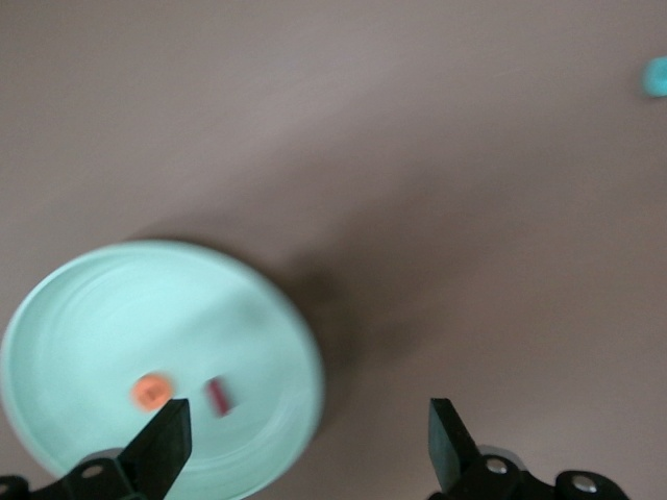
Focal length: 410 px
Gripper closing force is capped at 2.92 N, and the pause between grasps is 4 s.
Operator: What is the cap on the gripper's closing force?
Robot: 2.92 N
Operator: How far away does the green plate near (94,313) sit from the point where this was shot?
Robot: 26 centimeters
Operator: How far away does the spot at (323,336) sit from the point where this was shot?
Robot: 28 centimeters
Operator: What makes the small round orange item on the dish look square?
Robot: It doesn't look square, as the small orange item is round.
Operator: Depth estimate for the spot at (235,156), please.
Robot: 25 centimeters
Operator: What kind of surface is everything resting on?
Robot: Things are resting on a plain, smooth brownish-grey surface.
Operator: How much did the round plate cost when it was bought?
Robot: The photo can't show what the plate cost.
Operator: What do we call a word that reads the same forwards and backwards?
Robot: A word that reads the same both ways is called a palindrome.
